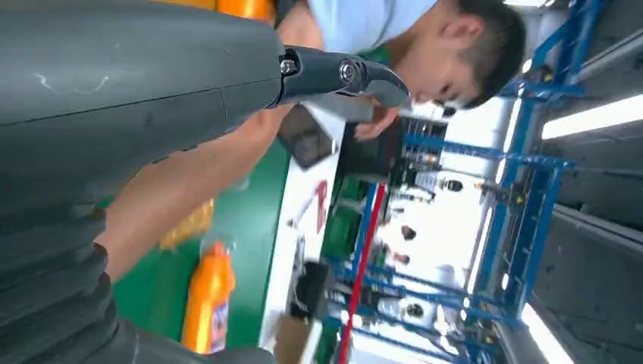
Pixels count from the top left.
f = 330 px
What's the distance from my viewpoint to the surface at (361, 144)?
Looks like 196.9 cm.
